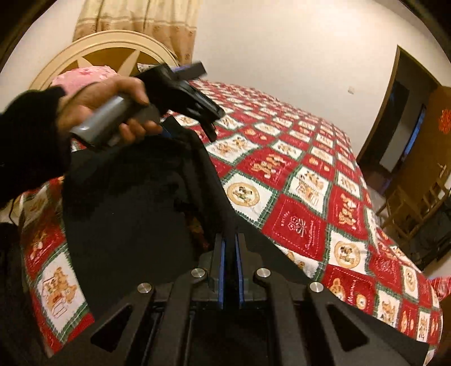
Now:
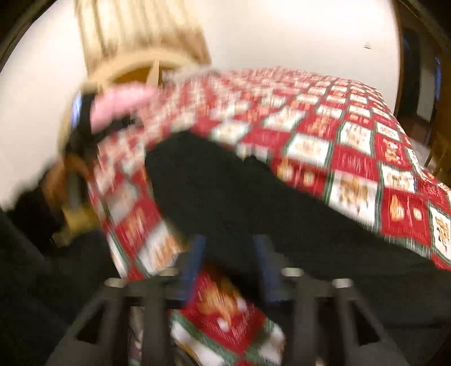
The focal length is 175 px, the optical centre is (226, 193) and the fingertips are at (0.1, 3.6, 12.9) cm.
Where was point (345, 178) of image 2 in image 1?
[280, 246]
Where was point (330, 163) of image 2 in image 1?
[266, 221]
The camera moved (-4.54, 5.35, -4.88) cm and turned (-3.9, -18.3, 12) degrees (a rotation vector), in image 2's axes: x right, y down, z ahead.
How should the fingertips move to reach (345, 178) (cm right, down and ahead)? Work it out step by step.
In image 1: (280, 246)
Lens distortion: too large to triangulate
Depth by eye: about 21.0 cm
Right of the camera: about 17.2 cm
Down from the camera: about -2.2 cm
From the fingertips = (right, down, depth) - fingertips = (17.2, -2.2, 21.0) - (0.1, 3.6, 12.9) = (17.1, -5.8, 8.1) cm
Between the fingers? no
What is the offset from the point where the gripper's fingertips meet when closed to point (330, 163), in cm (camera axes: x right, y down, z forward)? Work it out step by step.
In image 1: (266, 221)
Lens distortion: too large to triangulate
Depth by eye: about 24.7 cm
Right of the camera: about 17.1 cm
Down from the camera: about -5.0 cm
From the fingertips = (right, down, depth) - fingertips = (17.1, -5.0, 24.7) - (0.1, 3.6, 12.9) = (17.0, -8.6, 11.8) cm
Between the fingers? no
